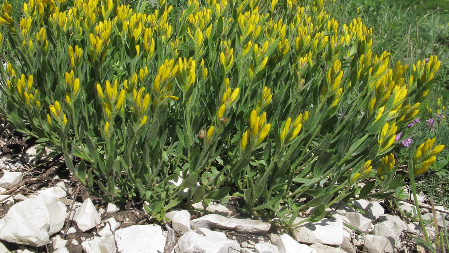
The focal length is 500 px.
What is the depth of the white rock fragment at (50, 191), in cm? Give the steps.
Edge pixels: (38, 195), (64, 184)
Physical span ≈ 2.6 cm
Apparent span = sqrt((64 - 38)^2 + (195 - 184)^2) = 28 px
Depth = focal length * physical span / apparent span = 500 * 2.6 / 28 = 46.4 cm
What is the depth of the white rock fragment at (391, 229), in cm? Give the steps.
Edge pixels: (373, 228), (405, 228)
Physical span ≈ 2.9 cm
Apparent span = 405 - 373 = 32 px
Depth = focal length * physical span / apparent span = 500 * 2.9 / 32 = 45.3 cm
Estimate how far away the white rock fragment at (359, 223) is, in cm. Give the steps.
Edge pixels: (345, 213), (370, 227)
Physical span ≈ 2.7 cm
Apparent span = sqrt((370 - 345)^2 + (227 - 213)^2) = 29 px
Depth = focal length * physical span / apparent span = 500 * 2.7 / 29 = 46.6 cm
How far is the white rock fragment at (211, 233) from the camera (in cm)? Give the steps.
Edge pixels: (196, 230), (225, 235)
Physical span ≈ 2.5 cm
Apparent span = sqrt((225 - 196)^2 + (235 - 230)^2) = 29 px
Depth = focal length * physical span / apparent span = 500 * 2.5 / 29 = 43.1 cm
